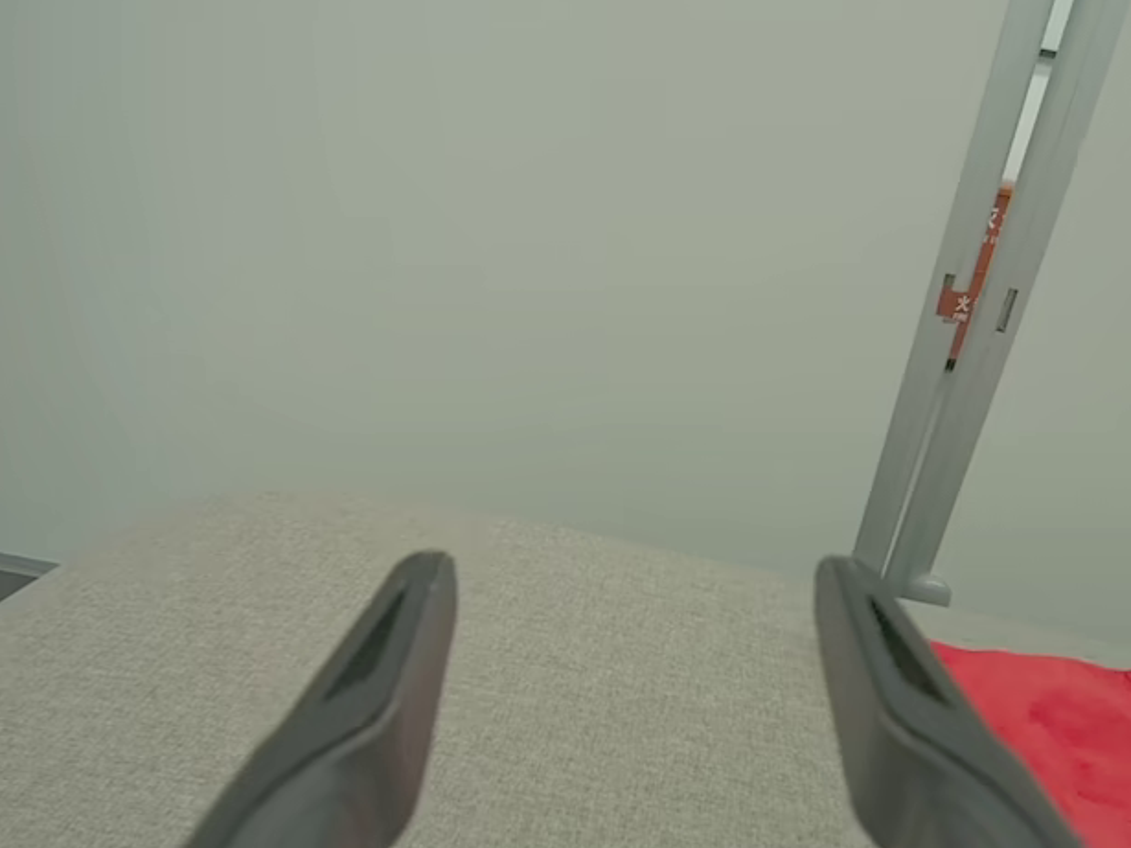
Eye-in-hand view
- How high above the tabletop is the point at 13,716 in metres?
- 0.000 m.
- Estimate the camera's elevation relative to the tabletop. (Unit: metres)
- 0.227 m.
